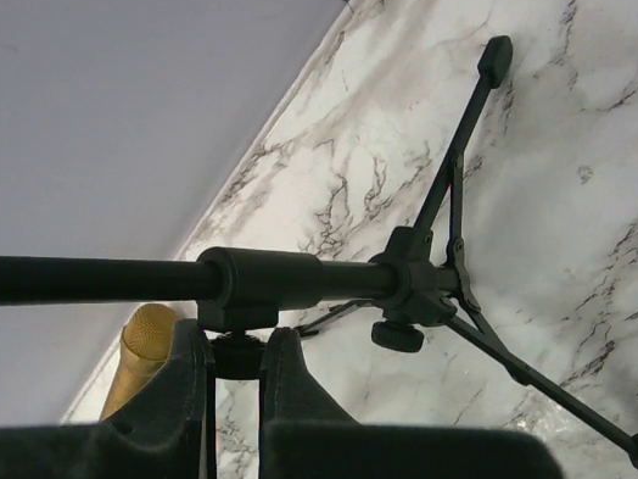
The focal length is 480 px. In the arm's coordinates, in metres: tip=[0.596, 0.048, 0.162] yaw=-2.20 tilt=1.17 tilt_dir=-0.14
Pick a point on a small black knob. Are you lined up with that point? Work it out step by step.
Small black knob: pixel (238, 358)
Going straight down, the gripper lands at: (383, 332)
Offset right in the picture ~ 0.025 m, ignoring height (the point only appears left of the landing spot because of the viewpoint)
Offset up in the picture ~ -0.003 m
Picture right, in the arm's axes = (cos(yaw), sin(yaw)) = (cos(-2.20), sin(-2.20)) = (-0.589, -0.808)
Picture up, in the arm's axes = (-sin(yaw), cos(yaw)) = (0.808, -0.589)
Move = offset right * picture right + offset up * picture up = 0.025 * (-0.589, -0.808) + (-0.003) * (0.808, -0.589) = (-0.017, -0.018) m
Goal = tip + move = (0.596, 0.048) + (-0.017, -0.018) = (0.579, 0.030) m
Distance to move = sqrt((-0.017)**2 + (-0.018)**2) = 0.025 m
Lined up (within 0.02 m)? 0.025 >= 0.02, so no
